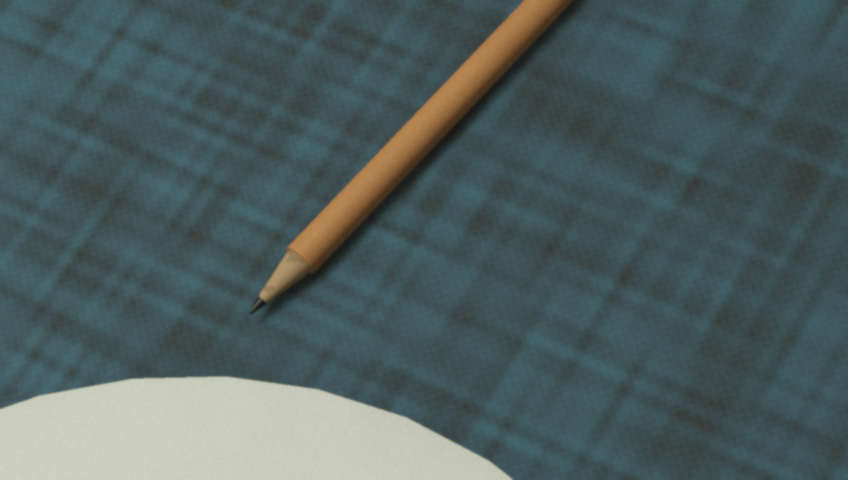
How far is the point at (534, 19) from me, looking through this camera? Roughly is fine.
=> roughly 0.66m
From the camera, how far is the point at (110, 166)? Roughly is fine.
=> roughly 0.67m
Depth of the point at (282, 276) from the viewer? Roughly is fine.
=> roughly 0.64m
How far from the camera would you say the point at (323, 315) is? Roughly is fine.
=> roughly 0.64m
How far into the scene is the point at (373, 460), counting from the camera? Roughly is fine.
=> roughly 0.60m
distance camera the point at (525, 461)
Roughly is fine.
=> roughly 0.61m
